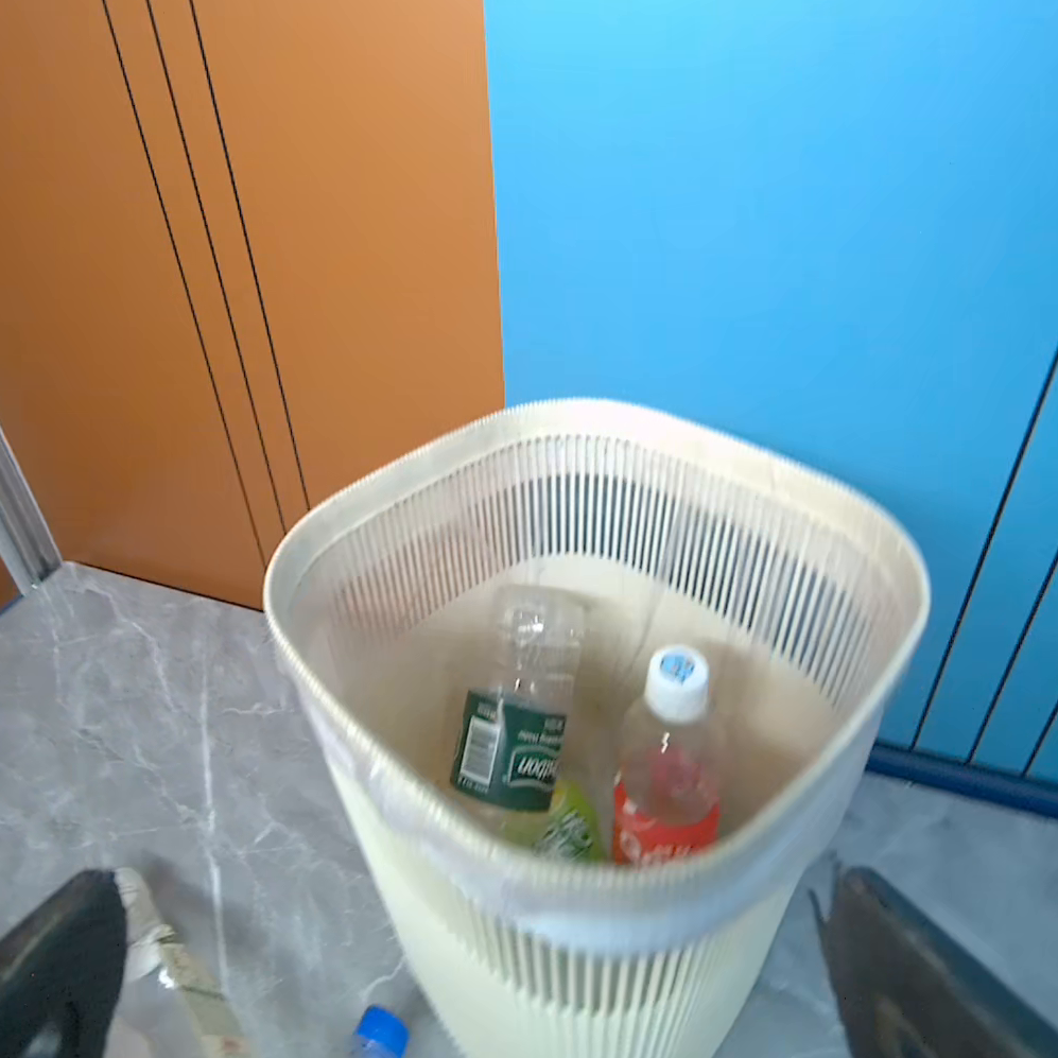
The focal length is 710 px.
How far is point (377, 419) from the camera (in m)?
0.58
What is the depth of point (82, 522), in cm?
82.3
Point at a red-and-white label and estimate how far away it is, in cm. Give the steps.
Position in the image: (648, 842)
Opposite edges: (614, 820), (718, 827)
Size in the image = sqrt((718 - 614)^2 + (827 - 820)^2) = 104 px
Real size ≈ 5.8 cm
Distance from the camera = focal length * real size / size in the image = 710 * 5.8 / 104 = 39.6 cm
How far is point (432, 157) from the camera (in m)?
0.46
